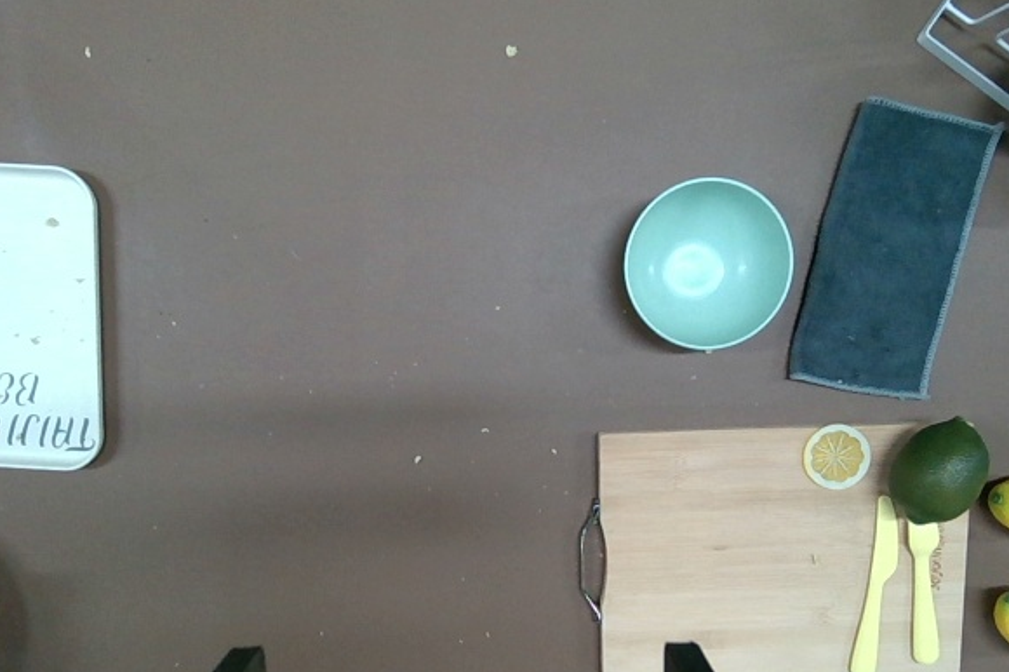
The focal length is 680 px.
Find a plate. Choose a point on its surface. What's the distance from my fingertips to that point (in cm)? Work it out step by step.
Where the fingertips would meet: pixel (467, 655), depth ~ 16.4 cm
Plate: pixel (26, 333), depth ~ 59.2 cm
Ahead = object depth - fingertip depth = 59.2 - 16.4 = 42.8 cm
Right of the fingertips ~ -42.0 cm
Down from the fingertips ~ -12.8 cm
Total distance = sqrt(ahead**2 + right**2 + down**2) = sqrt(42.8**2 + (-42.0)**2 + (-12.8)**2) = 61.3 cm
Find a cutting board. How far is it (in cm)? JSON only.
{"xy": [735, 556], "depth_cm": 59.6}
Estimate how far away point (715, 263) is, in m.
0.56
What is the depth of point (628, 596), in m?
0.60
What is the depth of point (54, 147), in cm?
57.3
